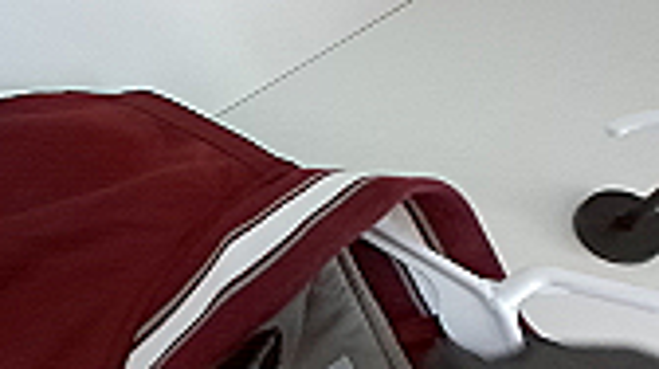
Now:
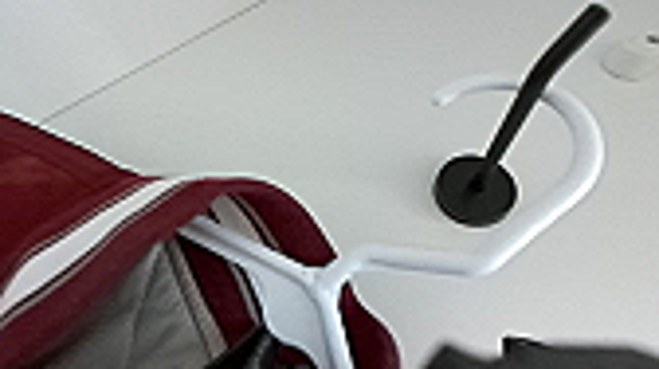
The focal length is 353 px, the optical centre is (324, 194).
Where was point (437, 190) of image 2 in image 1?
[578, 222]
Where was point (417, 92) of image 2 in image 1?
[557, 115]
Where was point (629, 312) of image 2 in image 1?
out of view
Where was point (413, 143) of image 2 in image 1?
[552, 170]
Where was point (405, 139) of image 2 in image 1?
[543, 165]
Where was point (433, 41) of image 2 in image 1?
[576, 60]
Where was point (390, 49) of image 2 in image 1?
[527, 67]
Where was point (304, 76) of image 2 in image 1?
[436, 92]
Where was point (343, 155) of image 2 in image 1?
[477, 176]
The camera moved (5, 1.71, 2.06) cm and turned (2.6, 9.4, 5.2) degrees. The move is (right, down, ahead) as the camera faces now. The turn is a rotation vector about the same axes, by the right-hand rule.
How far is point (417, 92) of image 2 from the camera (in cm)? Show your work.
Same point in image 1: (557, 115)
Lens distortion: small
With the camera's turn undone = (557, 115) rotated by (-2.6, -9.4, -5.2) degrees = (473, 121)
Disparity in x = 473 - 417 = 56 px
Pixels from centre = 473 - 324 = 149 px
Depth = (focal length * move right - pixels from centre * move ahead) / disparity = (353 * 5 - 149 * 2.06) / 56 = (1765 - 306.94) / 56 = 1458.06 / 56 = 26.0 cm
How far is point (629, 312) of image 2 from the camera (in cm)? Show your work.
Same point in image 1: out of view, so can't triangulate
Depth ≈ 17.4 cm
